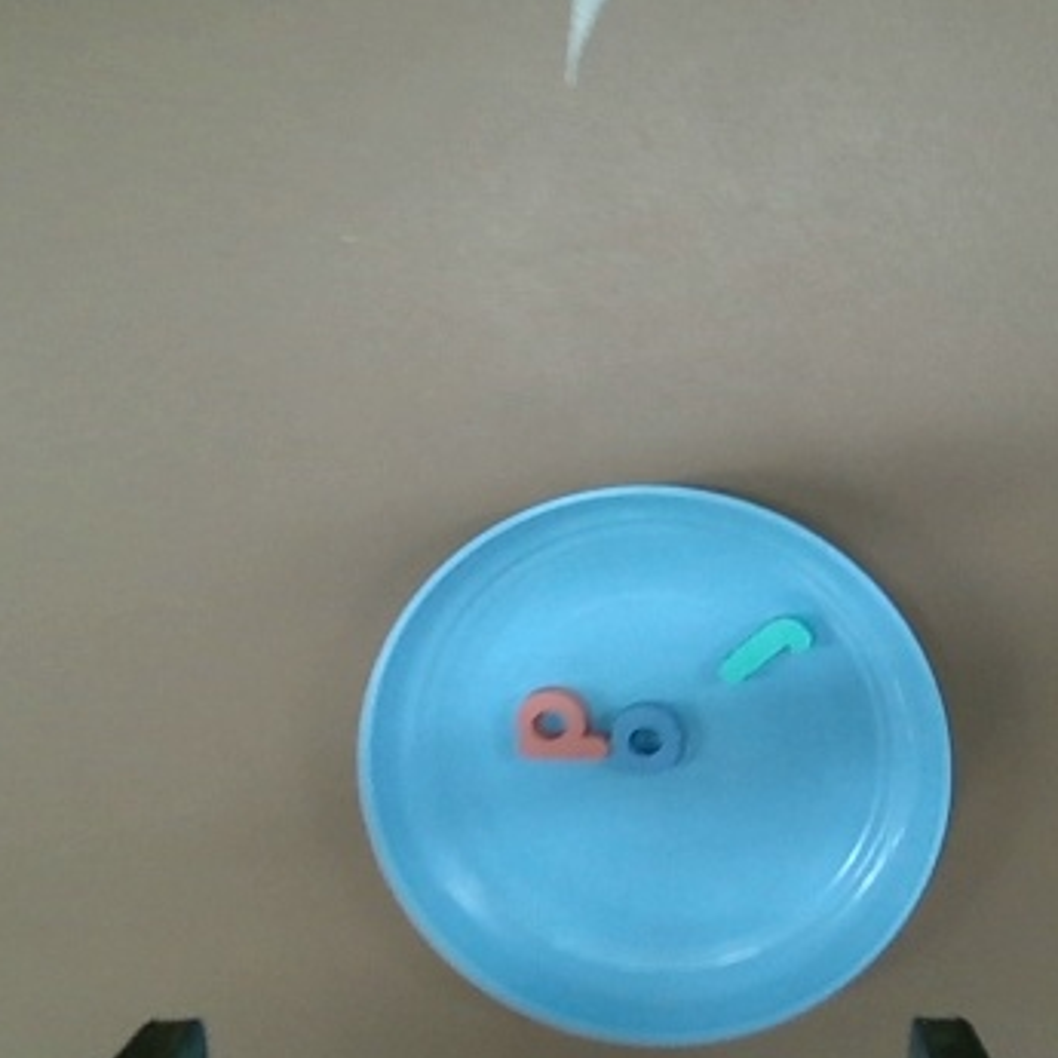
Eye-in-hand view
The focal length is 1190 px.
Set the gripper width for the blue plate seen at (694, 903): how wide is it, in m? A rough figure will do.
0.20
